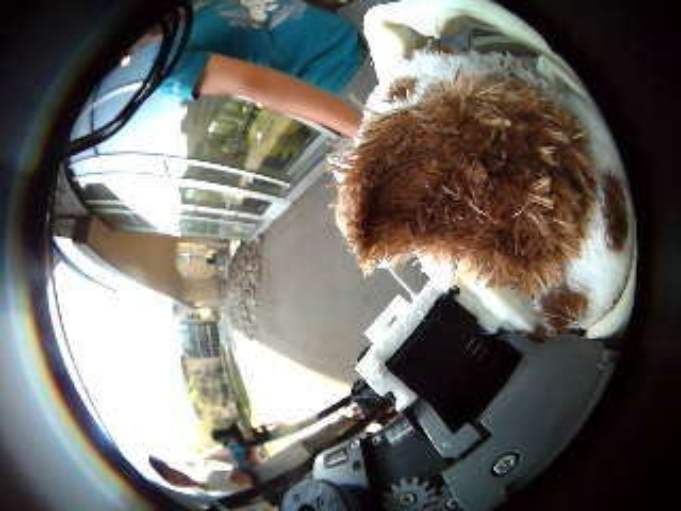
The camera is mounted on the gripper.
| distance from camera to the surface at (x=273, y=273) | 11ft |
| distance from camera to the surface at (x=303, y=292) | 8ft |
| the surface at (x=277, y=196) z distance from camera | 9ft |
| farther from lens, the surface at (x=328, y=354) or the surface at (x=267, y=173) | the surface at (x=267, y=173) |
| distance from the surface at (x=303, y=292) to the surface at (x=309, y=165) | 6ft |
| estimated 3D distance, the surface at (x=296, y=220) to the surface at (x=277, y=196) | 2ft |
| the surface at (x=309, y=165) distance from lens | 7ft |
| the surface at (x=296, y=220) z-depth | 9ft |
